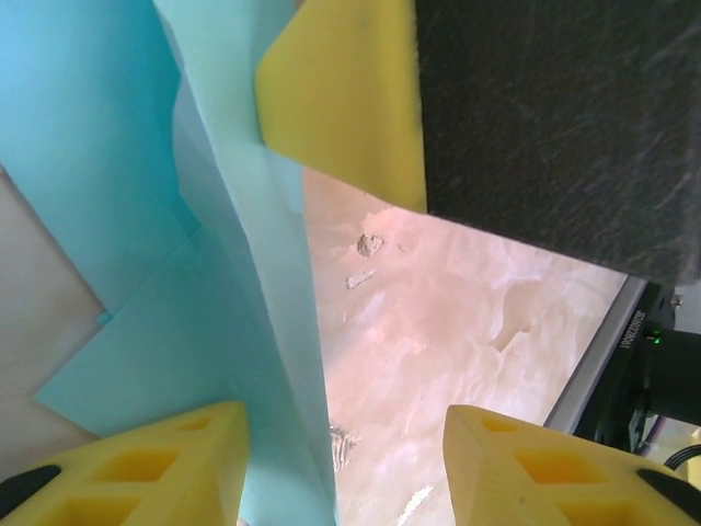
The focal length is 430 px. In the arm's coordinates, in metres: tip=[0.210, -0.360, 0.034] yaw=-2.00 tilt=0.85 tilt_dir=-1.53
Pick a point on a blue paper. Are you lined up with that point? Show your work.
Blue paper: pixel (91, 79)
Going straight down, the gripper lands at: (294, 399)
Gap right in the picture ~ -0.042 m
Gap up in the picture ~ 0.068 m
Picture right, in the arm's axes = (cos(yaw), sin(yaw)) = (cos(-2.00), sin(-2.00)) = (-0.416, -0.909)
Picture up, in the arm's axes = (-sin(yaw), cos(yaw)) = (0.909, -0.416)
Move = gap right * picture right + gap up * picture up = -0.042 * (-0.416, -0.909) + 0.068 * (0.909, -0.416) = (0.079, 0.010) m
New position = tip + move = (0.210, -0.360) + (0.079, 0.010) = (0.289, -0.350) m
Length of the move = sqrt(0.079**2 + 0.010**2) = 0.080 m
Lined up (within 0.02 m)? 0.080 >= 0.02, so no
